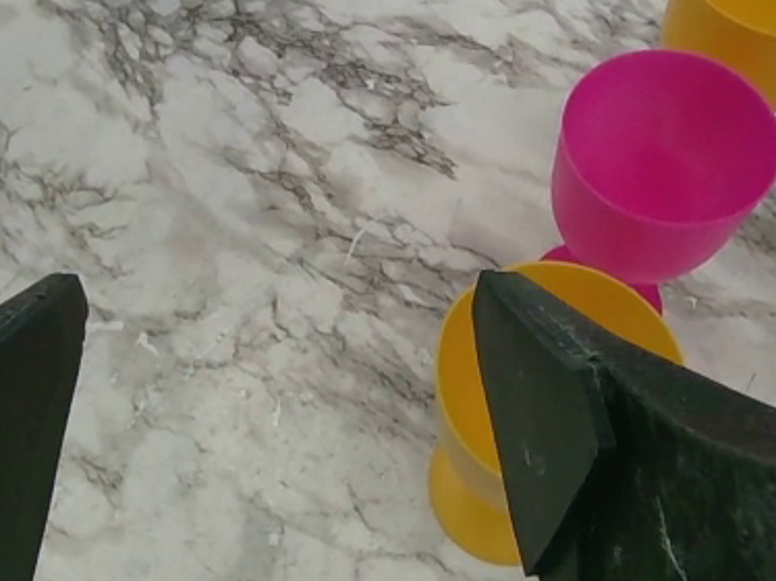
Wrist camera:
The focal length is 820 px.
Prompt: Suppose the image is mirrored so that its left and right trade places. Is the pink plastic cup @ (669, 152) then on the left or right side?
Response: Left

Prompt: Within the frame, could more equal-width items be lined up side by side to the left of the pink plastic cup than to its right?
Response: Yes

